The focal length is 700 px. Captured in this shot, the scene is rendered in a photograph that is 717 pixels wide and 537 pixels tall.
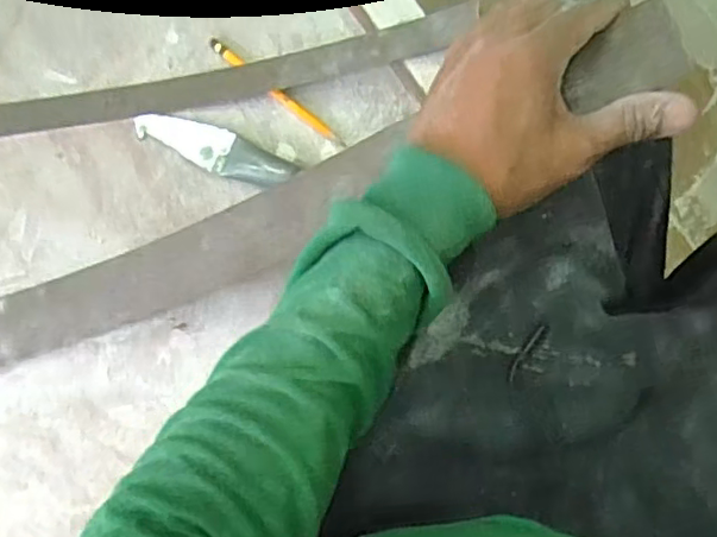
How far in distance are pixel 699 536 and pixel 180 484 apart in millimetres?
290

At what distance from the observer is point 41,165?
0.584m

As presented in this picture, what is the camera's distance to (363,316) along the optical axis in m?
0.339

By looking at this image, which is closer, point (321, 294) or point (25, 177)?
point (321, 294)

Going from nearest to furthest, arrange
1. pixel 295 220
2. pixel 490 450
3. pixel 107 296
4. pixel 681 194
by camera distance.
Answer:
pixel 490 450 < pixel 295 220 < pixel 107 296 < pixel 681 194

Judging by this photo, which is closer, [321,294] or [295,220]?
[321,294]

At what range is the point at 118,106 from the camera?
583 mm

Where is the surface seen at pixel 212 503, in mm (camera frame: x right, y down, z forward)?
(-63, 101, 303)

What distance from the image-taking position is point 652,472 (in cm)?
41.3

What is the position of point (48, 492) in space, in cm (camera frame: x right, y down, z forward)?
(-24.4, 17.6, 55.1)

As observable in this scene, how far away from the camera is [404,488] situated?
1.296 ft

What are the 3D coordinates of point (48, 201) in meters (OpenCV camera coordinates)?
(-0.256, -0.055, 0.579)

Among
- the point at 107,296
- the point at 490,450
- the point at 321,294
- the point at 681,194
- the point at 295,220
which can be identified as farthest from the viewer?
the point at 681,194

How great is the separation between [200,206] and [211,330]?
0.102 metres

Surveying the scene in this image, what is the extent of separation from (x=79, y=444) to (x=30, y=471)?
0.045 metres

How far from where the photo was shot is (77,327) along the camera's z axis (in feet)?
1.835

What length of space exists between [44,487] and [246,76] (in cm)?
36.6

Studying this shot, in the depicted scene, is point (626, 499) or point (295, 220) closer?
point (626, 499)

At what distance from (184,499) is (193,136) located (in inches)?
13.83

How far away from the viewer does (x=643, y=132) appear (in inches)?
14.75

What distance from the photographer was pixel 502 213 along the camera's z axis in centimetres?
37.3

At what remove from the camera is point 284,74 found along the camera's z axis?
0.568 meters

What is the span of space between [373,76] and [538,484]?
34.4cm
